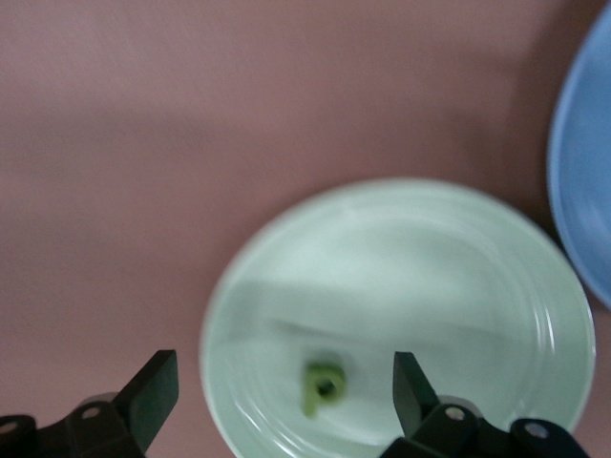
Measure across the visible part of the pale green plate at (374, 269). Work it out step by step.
Actual size ~ 18.7 cm
Opposite edges: (201, 344), (582, 289)
Size in pixels = sqrt((582 - 201)**2 + (344 - 289)**2) = 385 px
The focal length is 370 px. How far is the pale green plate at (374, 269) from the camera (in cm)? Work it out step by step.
Distance from the camera = focal length * actual size / size in pixels = 370 * 18.7 / 385 = 18.0 cm
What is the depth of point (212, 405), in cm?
19.5
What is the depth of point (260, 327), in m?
0.204
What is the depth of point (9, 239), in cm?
20.6
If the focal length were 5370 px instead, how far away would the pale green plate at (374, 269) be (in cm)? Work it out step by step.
Distance from the camera = focal length * actual size / size in pixels = 5370 * 18.7 / 385 = 260.8 cm
